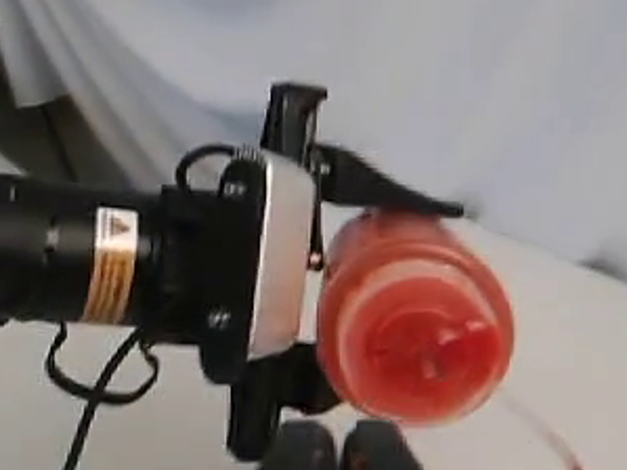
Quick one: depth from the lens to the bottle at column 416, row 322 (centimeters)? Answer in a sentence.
The distance between the lens and the bottle at column 416, row 322 is 33.9 centimeters.
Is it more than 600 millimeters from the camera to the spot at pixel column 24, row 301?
no
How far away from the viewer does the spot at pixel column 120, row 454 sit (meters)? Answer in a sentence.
The spot at pixel column 120, row 454 sits 0.820 meters from the camera.
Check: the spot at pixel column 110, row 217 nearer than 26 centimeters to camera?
no
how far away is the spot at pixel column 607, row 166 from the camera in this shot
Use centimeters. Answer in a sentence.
Relative to the camera, the spot at pixel column 607, row 166 sits at a depth of 85.0 centimeters.
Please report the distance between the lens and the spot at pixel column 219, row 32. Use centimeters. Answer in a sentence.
Seen from the camera, the spot at pixel column 219, row 32 lies at a depth of 133.2 centimeters.
